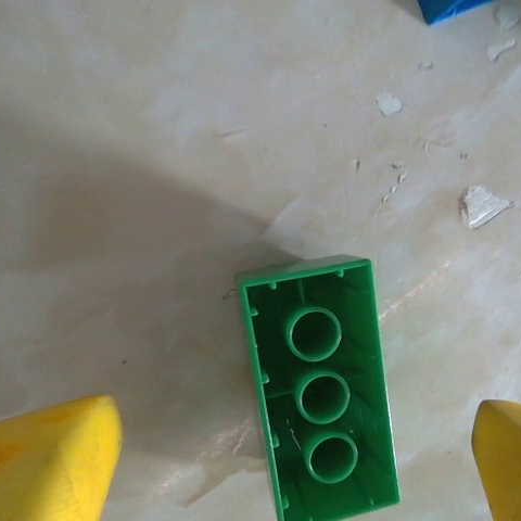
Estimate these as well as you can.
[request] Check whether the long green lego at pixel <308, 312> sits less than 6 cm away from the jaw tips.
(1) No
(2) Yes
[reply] 2
